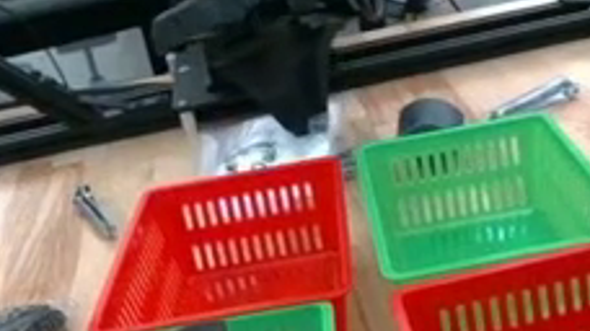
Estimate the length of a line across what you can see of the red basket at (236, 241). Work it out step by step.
Real size ≈ 12.4 cm
Edge pixels: (128, 234), (350, 270)
Apparent size = √((350 − 128)² + (270 − 234)²) = 225 px
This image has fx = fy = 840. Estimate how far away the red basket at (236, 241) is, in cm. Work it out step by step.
Depth = focal length × real size / apparent size = 840 × 12.4 / 225 = 46.3 cm
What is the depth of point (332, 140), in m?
0.64
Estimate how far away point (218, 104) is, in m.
0.73
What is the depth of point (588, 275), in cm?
35.4
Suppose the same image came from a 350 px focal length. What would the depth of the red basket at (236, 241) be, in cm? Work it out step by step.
Depth = focal length × real size / apparent size = 350 × 12.4 / 225 = 19.3 cm
